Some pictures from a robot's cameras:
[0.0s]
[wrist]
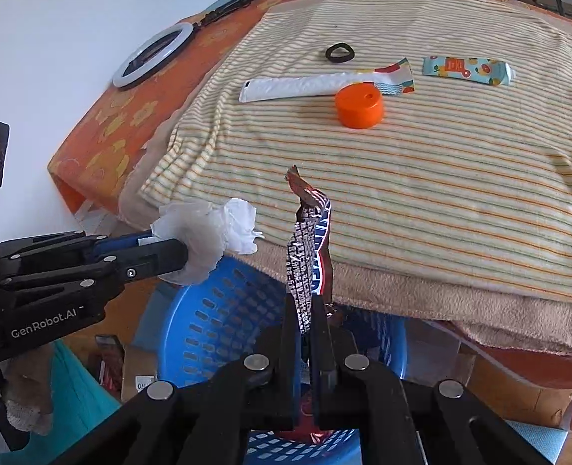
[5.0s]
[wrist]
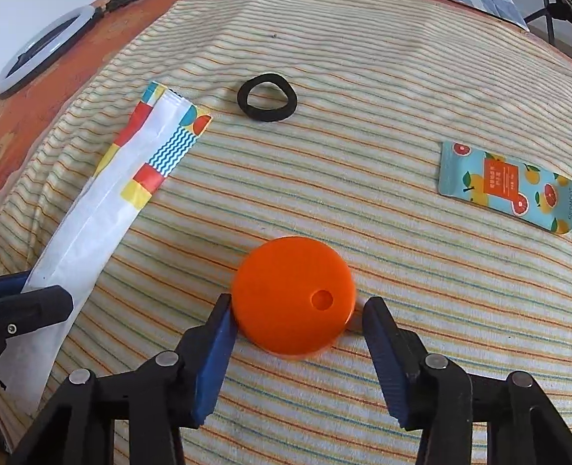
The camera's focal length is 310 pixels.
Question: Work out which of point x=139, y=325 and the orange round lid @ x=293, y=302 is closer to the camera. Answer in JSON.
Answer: {"estimate": "orange round lid @ x=293, y=302"}

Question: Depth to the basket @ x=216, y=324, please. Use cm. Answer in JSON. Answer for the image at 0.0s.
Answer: {"estimate_cm": 37.5}

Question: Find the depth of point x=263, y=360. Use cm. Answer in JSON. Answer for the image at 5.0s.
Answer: {"estimate_cm": 11.7}

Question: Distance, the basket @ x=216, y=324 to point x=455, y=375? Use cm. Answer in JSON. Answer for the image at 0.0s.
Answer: {"estimate_cm": 36.2}

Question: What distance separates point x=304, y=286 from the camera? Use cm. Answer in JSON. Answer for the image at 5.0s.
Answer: {"estimate_cm": 10.7}

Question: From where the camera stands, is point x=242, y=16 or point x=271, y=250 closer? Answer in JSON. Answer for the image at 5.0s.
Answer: {"estimate": "point x=271, y=250"}

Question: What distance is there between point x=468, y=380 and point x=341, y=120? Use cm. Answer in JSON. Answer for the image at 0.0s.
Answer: {"estimate_cm": 41.5}

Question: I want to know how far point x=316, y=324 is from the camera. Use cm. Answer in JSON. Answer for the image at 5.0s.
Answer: {"estimate_cm": 10.2}

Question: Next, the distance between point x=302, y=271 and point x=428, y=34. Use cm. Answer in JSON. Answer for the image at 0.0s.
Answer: {"estimate_cm": 38.2}

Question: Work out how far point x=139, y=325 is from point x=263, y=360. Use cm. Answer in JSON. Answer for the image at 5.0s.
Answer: {"estimate_cm": 6.0}

